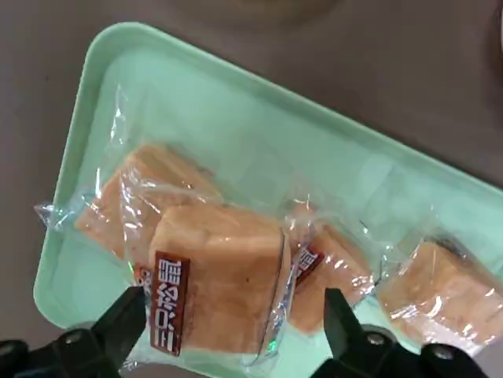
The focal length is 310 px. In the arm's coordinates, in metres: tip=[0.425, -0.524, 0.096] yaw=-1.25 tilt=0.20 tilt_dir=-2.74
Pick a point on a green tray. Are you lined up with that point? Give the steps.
Green tray: pixel (215, 101)
Going straight down, the gripper lands at: (236, 292)
Error right in the image ≈ -0.018 m
Error up in the image ≈ 0.090 m
Image right, in the arm's axes = (cos(yaw), sin(yaw)) = (cos(-1.25), sin(-1.25)) = (0.315, -0.949)
Image up, in the arm's axes = (-sin(yaw), cos(yaw)) = (0.949, 0.315)
Move = error right × image right + error up × image up = -0.018 × (0.315, -0.949) + 0.090 × (0.949, 0.315) = (0.080, 0.045) m
New position = tip + move = (0.425, -0.524) + (0.080, 0.045) = (0.505, -0.479) m
Distance to move = √(0.080² + 0.045²) = 0.092 m
Lined up (within 0.02 m)? 0.092 ≥ 0.02, so no
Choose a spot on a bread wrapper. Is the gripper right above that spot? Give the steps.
Bread wrapper: pixel (444, 298)
Going straight down, the gripper lands at: (236, 292)
Error right in the image ≈ 0.146 m
Error up in the image ≈ -0.044 m
Image right, in the arm's axes = (cos(yaw), sin(yaw)) = (cos(-1.25), sin(-1.25)) = (0.315, -0.949)
Image up, in the arm's axes = (-sin(yaw), cos(yaw)) = (0.949, 0.315)
Move = error right × image right + error up × image up = 0.146 × (0.315, -0.949) + (-0.044) × (0.949, 0.315) = (0.004, -0.152) m
New position = tip + move = (0.425, -0.524) + (0.004, -0.152) = (0.429, -0.676) m
Distance to move = √(0.004² + (-0.152)²) = 0.152 m
Lined up (within 0.02 m)? 0.152 ≥ 0.02, so no
